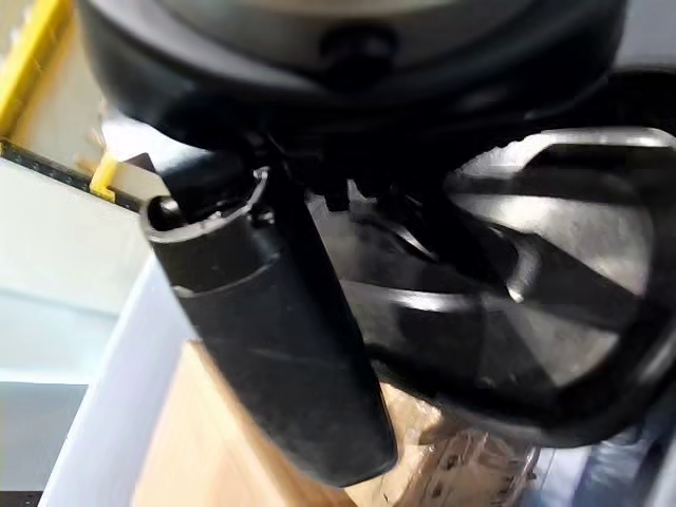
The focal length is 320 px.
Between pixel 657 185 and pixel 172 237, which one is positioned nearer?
pixel 172 237

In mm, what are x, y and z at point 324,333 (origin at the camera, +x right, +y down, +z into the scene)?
(-3, 16, 71)

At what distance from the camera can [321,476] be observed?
0.09 m

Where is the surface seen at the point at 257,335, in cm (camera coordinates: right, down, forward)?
(-1.7, 1.5, 6.8)

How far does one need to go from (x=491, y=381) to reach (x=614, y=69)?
111mm

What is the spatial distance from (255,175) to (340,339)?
0.04 meters

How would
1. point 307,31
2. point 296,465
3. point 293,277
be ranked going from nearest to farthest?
point 307,31 < point 293,277 < point 296,465

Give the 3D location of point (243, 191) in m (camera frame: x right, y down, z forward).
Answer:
(-0.018, -0.014, 0.061)

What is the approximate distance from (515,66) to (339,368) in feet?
0.22

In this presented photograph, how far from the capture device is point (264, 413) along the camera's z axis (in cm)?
7.8

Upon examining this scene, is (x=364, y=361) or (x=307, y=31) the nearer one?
(x=307, y=31)

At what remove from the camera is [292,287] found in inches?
2.54

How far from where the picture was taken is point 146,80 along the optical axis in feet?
0.15

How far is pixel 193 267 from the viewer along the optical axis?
0.06 meters

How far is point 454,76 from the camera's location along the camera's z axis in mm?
46

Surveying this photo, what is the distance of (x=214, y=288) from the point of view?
63mm

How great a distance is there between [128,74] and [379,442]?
0.324 ft

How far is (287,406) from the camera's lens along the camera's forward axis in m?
0.08

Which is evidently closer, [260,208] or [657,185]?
[260,208]

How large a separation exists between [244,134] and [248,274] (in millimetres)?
26

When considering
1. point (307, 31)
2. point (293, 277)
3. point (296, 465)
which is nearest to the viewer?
point (307, 31)

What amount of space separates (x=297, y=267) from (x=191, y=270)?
0.066 feet

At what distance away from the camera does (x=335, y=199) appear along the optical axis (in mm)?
84
